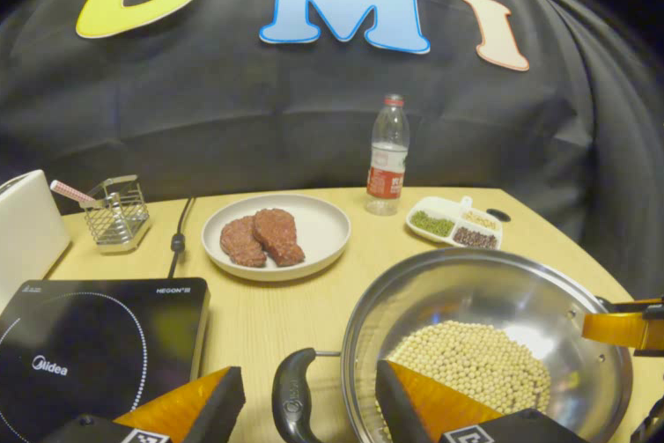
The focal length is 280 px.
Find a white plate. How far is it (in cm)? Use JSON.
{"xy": [321, 219], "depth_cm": 46.1}
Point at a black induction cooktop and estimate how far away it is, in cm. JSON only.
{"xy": [94, 343], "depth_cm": 18.7}
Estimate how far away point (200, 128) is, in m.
0.47
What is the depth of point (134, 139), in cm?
45.4
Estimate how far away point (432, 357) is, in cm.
22.1
